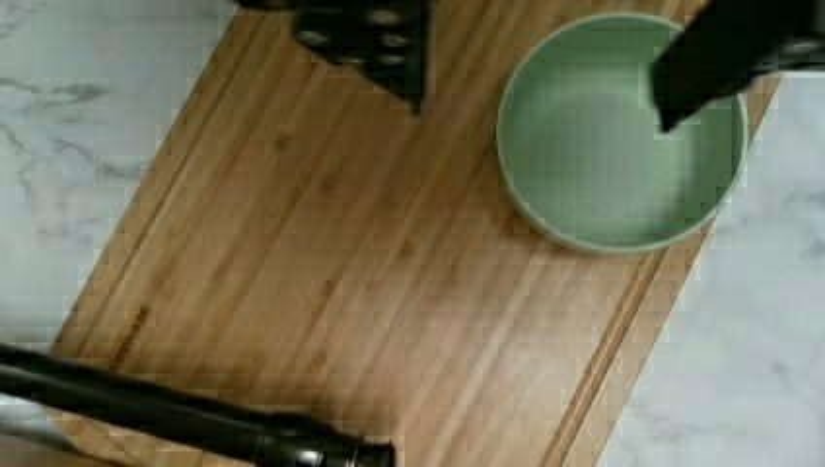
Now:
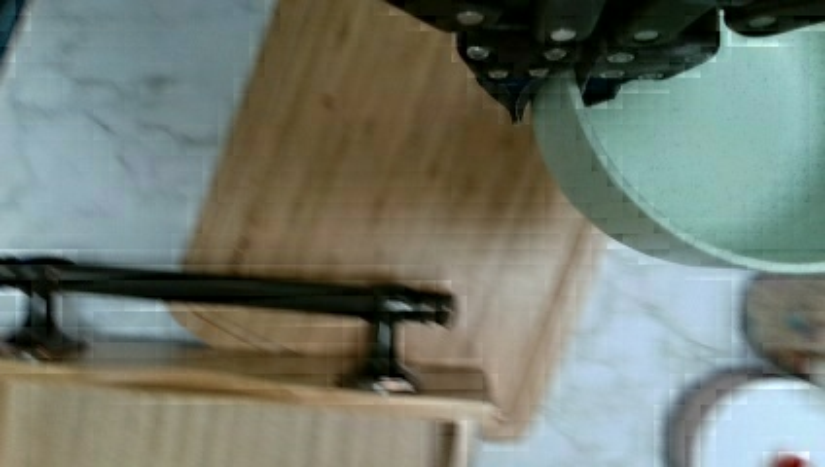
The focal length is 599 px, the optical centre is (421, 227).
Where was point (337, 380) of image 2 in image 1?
out of view
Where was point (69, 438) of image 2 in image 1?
out of view
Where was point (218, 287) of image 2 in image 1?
[60, 381]
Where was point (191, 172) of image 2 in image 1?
[103, 210]
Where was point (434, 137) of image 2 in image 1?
[416, 208]
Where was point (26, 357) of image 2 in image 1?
out of view
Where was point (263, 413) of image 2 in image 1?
out of view
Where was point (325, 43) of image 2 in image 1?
[294, 69]
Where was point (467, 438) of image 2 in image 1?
out of view
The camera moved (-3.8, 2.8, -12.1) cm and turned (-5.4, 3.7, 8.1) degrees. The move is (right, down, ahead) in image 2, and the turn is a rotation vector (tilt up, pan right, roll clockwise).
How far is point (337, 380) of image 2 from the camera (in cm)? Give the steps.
In image 1: out of view, so can't triangulate
Estimated depth ≈ 37.5 cm
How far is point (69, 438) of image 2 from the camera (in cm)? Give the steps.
In image 1: out of view, so can't triangulate
Estimated depth ≈ 43.8 cm
